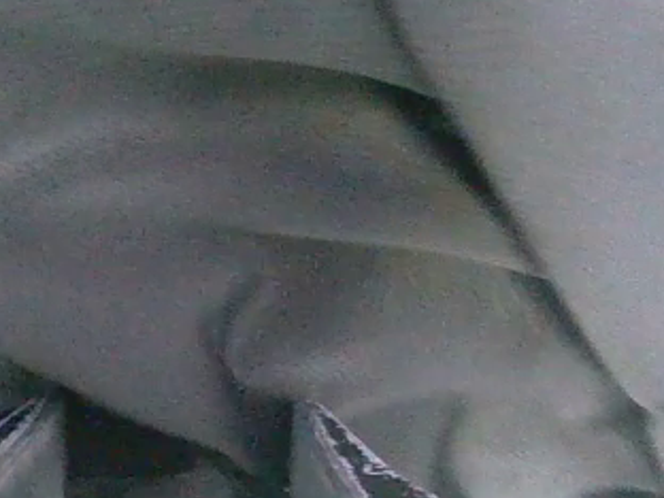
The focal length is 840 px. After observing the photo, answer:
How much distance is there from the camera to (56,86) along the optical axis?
0.107 meters

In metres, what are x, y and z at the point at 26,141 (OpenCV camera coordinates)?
(-0.040, -0.014, 0.108)

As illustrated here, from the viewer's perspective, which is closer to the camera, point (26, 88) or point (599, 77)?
point (26, 88)

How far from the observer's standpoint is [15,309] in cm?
11.1

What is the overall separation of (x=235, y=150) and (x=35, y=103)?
2.9 cm

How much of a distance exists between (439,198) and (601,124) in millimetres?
26

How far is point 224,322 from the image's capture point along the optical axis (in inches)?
5.05

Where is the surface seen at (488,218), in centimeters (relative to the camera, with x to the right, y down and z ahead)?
(2.5, -0.5, 14.1)

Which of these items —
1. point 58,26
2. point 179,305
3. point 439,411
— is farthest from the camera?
point 439,411

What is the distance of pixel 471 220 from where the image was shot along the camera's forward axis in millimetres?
140

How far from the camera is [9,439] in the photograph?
4.39 inches

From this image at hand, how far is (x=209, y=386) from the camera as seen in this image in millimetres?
129

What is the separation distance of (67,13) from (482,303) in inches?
3.31

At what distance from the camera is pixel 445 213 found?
0.138m

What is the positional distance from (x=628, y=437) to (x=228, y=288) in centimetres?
9.2

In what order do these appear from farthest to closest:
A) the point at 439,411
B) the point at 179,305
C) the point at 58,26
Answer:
the point at 439,411, the point at 179,305, the point at 58,26

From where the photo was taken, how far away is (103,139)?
112mm

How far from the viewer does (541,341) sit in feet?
0.513

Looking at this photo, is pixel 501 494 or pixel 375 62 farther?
pixel 501 494

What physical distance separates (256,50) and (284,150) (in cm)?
1.6

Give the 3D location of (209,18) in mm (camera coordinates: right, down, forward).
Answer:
(-16, -30, 110)

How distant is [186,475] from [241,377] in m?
0.025

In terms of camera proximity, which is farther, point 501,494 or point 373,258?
point 501,494
